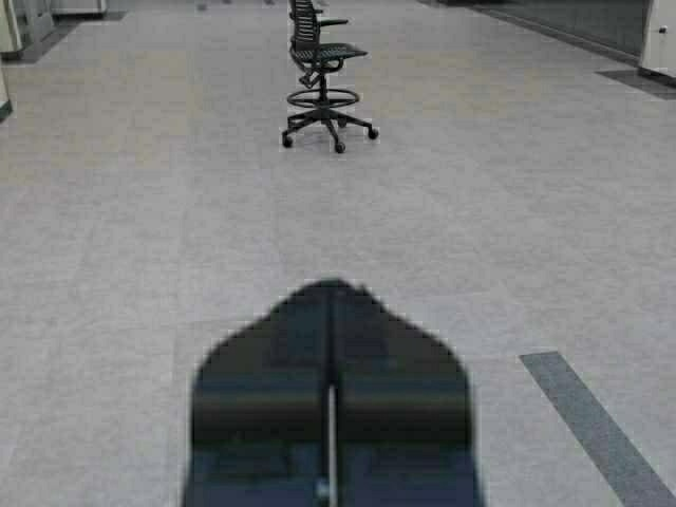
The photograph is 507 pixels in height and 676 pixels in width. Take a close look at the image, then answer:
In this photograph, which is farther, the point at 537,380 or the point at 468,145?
the point at 468,145

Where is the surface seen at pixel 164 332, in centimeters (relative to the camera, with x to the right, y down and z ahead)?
(-57.4, 20.0, 231.5)

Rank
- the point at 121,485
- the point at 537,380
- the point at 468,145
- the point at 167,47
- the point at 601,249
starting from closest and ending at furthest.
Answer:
the point at 121,485 → the point at 537,380 → the point at 601,249 → the point at 468,145 → the point at 167,47

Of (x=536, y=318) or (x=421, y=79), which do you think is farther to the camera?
(x=421, y=79)

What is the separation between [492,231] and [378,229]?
48.4 centimetres

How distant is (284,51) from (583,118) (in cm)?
326.8

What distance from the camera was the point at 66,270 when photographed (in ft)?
8.929

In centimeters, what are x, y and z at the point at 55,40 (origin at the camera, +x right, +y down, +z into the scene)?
(-301.0, -246.3, 748.0)

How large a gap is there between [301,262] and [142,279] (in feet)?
1.992

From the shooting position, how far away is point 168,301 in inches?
98.20

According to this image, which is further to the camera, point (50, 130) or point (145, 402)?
point (50, 130)

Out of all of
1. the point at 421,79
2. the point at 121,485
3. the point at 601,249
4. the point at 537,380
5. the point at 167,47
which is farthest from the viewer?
the point at 167,47

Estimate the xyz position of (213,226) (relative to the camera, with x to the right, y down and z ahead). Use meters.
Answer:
(-0.545, -0.198, 3.077)

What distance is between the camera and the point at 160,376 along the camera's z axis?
2.092 meters

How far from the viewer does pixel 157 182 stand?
3.595 m

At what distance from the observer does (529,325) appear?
2303 millimetres

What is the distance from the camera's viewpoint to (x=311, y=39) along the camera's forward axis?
12.675 feet

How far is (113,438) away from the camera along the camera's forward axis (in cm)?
184.5

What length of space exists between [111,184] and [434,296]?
1925 millimetres

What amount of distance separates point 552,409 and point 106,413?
122.8 centimetres

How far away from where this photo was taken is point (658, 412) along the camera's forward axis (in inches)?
74.81

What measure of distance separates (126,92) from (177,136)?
1.366 m

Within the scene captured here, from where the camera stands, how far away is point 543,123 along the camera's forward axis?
14.797 ft
